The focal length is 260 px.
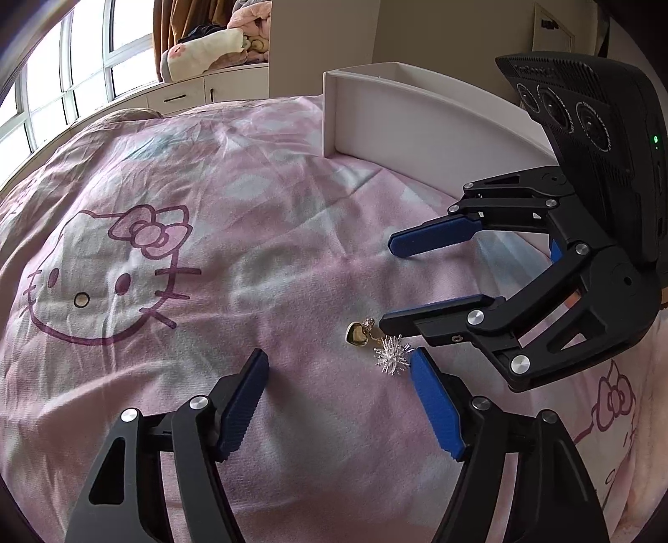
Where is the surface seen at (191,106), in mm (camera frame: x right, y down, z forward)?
(-750, -945, 920)

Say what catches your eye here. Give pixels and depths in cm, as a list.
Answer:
- small gold heart earring [358,333]: 13.1 cm
- white storage bin [400,108]: 18.0 cm
- silver spiky earring [392,356]: 12.5 cm

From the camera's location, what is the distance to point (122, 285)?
120mm

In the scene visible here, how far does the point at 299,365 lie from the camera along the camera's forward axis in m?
0.118

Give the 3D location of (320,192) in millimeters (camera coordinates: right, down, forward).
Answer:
(-13, -79, 201)

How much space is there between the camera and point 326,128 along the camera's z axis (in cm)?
22.9

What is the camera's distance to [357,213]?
19.0cm

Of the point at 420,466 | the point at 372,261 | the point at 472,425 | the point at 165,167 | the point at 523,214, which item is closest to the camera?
the point at 472,425

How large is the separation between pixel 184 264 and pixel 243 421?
4.24 inches

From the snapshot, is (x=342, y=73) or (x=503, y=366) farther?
(x=342, y=73)

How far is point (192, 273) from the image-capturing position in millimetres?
138

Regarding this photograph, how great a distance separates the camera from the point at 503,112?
8.78 inches

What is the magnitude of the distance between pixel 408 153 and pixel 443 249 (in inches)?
4.43

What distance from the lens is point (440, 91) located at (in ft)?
0.829

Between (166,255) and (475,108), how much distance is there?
385mm

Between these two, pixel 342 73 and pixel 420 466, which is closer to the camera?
pixel 420 466

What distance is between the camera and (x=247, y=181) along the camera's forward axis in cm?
20.0

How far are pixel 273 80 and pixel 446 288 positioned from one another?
38.99 inches
